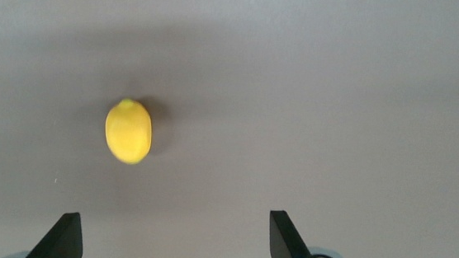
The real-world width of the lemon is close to 6.1 cm.
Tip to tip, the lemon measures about 8.9 cm.
